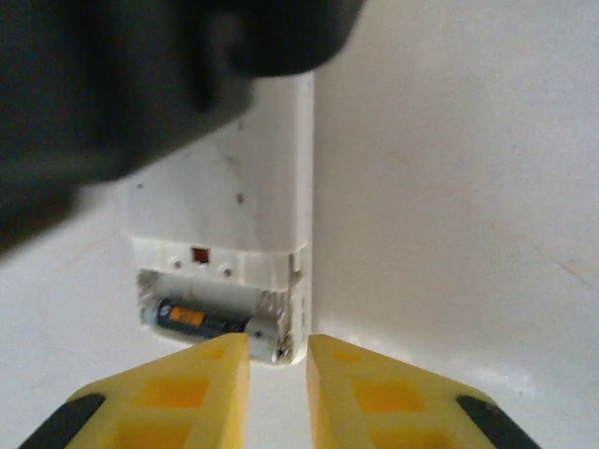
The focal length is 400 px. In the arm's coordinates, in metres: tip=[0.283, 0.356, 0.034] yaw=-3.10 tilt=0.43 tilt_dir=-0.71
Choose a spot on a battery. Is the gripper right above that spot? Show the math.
Battery: at (205, 323)
Going straight down, the gripper lands at: (293, 330)
Offset right in the image ≈ -0.026 m
Offset up in the image ≈ -0.003 m
Image right, in the arm's axes = (cos(yaw), sin(yaw)) = (cos(-3.10), sin(-3.10)) = (-0.999, -0.042)
Image up, in the arm's axes = (-sin(yaw), cos(yaw)) = (0.042, -0.999)
Move = offset right × image right + offset up × image up = -0.026 × (-0.999, -0.042) + (-0.003) × (0.042, -0.999) = (0.026, 0.004) m
New position = tip + move = (0.283, 0.356) + (0.026, 0.004) = (0.309, 0.360) m
Distance to move = √(0.026² + 0.004²) = 0.026 m
Lined up (within 0.02 m)? 0.026 ≥ 0.02, so no
